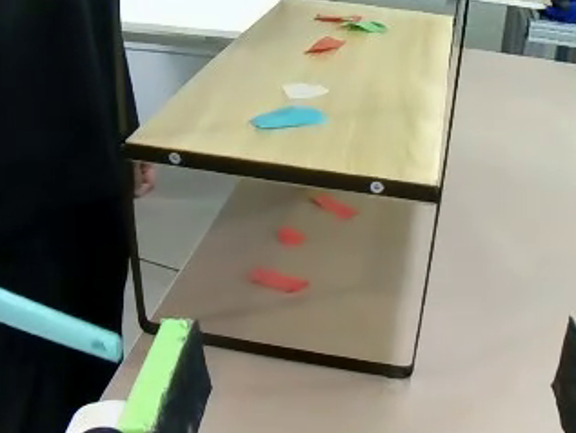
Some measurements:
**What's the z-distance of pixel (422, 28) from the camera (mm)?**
650 millimeters from the camera.

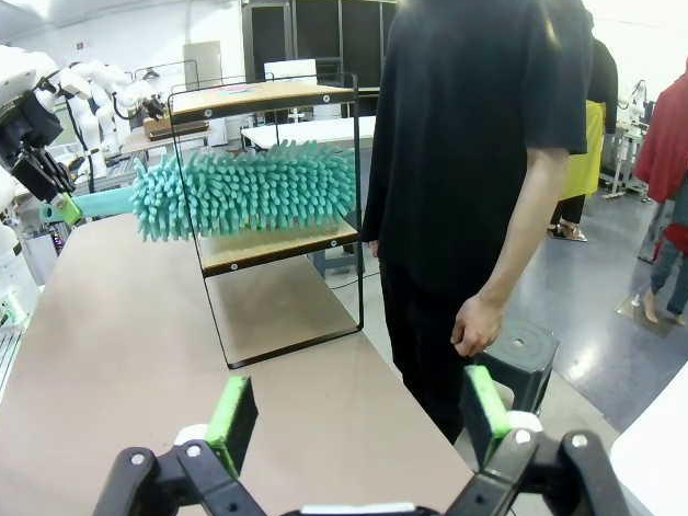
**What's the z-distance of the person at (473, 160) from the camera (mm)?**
548 millimeters from the camera.

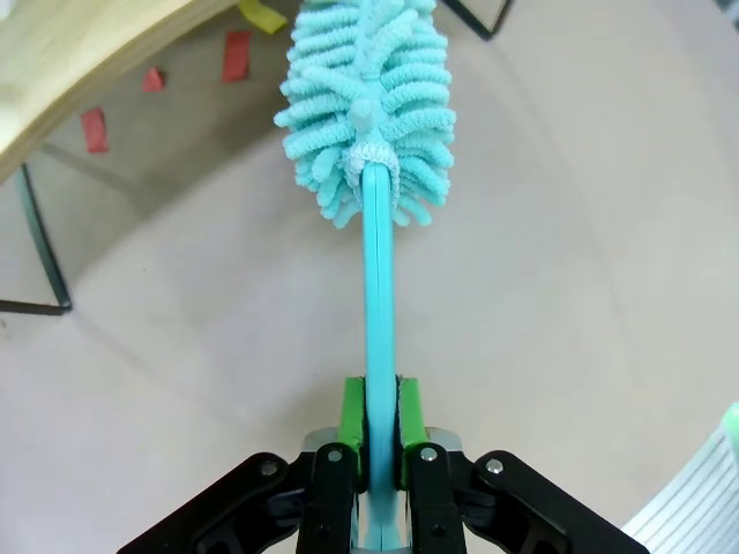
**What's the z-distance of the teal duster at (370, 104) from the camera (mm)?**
138 millimeters from the camera.

